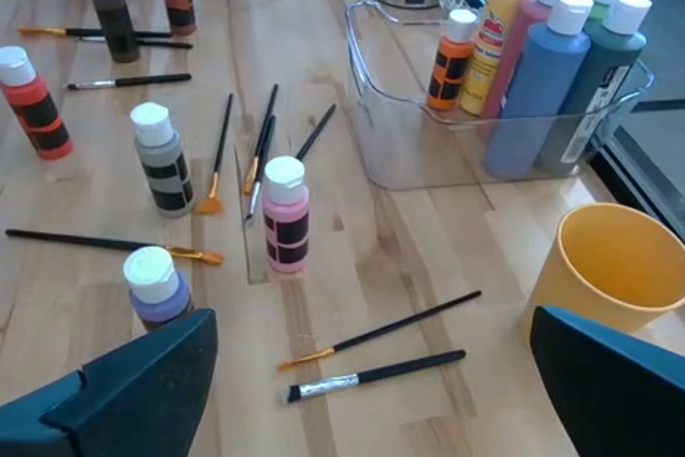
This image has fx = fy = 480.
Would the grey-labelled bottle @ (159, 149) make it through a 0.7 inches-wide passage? No.
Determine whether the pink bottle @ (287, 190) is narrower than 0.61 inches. No.
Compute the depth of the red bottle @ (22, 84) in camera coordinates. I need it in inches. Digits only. 15.6
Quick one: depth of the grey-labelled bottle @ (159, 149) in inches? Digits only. 14.2
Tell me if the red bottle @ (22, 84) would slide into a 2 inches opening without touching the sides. Yes.
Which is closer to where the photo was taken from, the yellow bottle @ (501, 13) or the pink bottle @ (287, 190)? pink bottle
